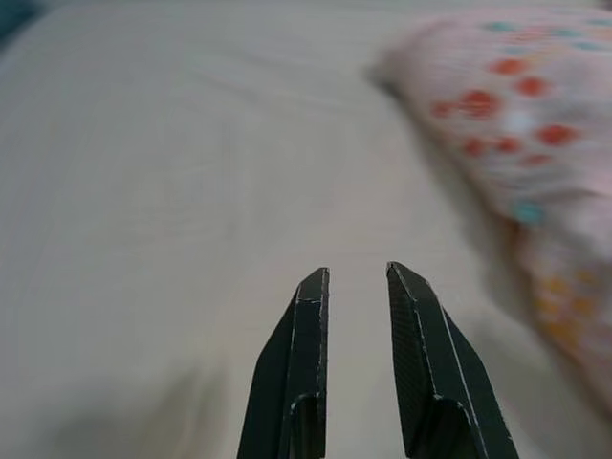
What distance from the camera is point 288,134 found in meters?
0.510

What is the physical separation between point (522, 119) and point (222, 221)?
0.320 meters

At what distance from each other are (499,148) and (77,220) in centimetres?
43.3

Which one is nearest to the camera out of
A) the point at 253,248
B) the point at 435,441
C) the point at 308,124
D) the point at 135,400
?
the point at 435,441

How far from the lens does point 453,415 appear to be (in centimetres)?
6.6

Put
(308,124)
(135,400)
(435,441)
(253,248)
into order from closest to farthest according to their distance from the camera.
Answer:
(435,441), (135,400), (253,248), (308,124)

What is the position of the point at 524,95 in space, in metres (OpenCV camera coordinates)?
(0.218, -0.136, 0.395)

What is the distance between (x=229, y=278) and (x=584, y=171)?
31.7 centimetres

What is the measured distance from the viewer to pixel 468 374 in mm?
70

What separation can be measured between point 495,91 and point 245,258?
0.317 meters

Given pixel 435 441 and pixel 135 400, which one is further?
pixel 135 400

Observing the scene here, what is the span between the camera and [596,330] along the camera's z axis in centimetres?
28.2

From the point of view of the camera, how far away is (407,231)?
0.414m

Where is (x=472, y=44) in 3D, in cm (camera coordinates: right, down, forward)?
(19.5, -22.2, 46.7)

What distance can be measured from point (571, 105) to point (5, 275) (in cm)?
54.1

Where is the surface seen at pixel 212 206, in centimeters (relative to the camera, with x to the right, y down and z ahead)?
(-10.5, -2.5, 42.3)

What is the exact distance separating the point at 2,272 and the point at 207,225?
0.187 metres

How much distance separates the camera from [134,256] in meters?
0.375

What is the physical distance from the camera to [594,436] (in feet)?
0.940

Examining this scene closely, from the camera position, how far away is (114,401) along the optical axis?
0.293 metres

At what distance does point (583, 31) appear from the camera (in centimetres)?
43.0

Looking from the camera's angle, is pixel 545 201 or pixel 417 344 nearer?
pixel 417 344

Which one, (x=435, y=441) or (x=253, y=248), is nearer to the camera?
(x=435, y=441)
